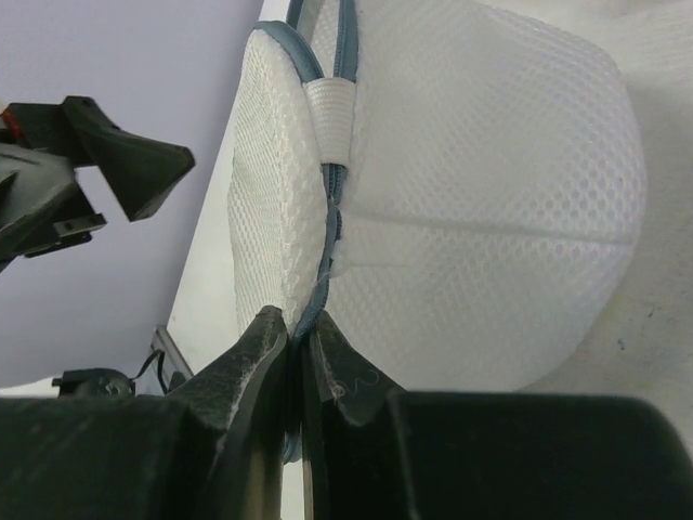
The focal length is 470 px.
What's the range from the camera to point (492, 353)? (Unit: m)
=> 0.164 meters
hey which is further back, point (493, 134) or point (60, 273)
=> Point (60, 273)
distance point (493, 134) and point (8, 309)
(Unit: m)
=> 0.800 meters
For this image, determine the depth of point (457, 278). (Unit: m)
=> 0.150 meters
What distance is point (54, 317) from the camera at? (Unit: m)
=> 0.728 meters
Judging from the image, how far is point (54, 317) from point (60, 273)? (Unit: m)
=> 0.075 meters
